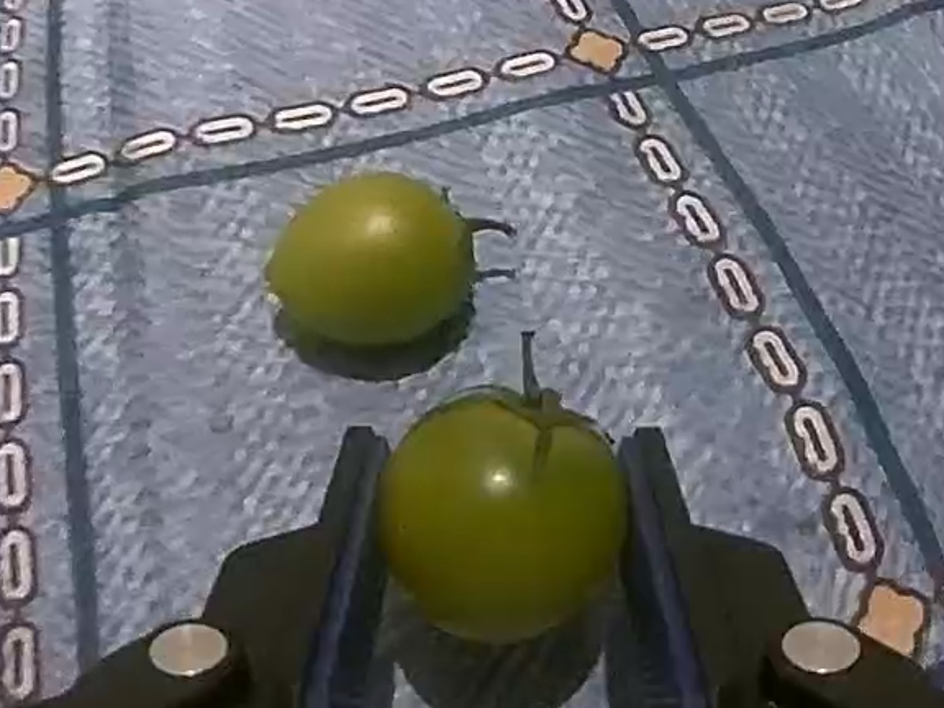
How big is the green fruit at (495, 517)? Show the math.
True size ~ 2.7 cm
Edge pixels: (407, 588), (601, 434)
Size in pixels = sqrt((601 - 407)**2 + (588 - 434)**2) = 248 px
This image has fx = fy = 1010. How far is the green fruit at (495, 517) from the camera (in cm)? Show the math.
Depth = focal length * true size / size in pixels = 1010 * 2.7 / 248 = 11.0 cm
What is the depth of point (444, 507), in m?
0.102
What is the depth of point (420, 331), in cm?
15.8
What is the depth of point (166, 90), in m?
0.202
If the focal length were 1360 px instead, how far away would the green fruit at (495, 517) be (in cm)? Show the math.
Depth = focal length * true size / size in pixels = 1360 * 2.7 / 248 = 14.8 cm
